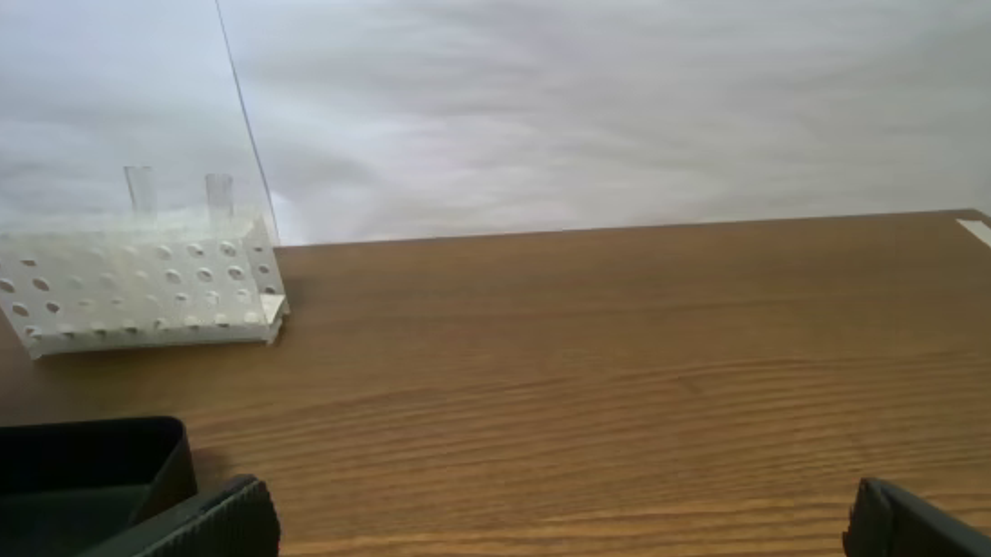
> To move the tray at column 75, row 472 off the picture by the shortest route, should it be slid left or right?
Left
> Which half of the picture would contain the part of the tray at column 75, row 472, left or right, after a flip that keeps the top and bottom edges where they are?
Right
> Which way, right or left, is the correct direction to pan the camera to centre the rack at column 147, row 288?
Left
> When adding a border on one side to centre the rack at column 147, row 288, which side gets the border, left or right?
Left
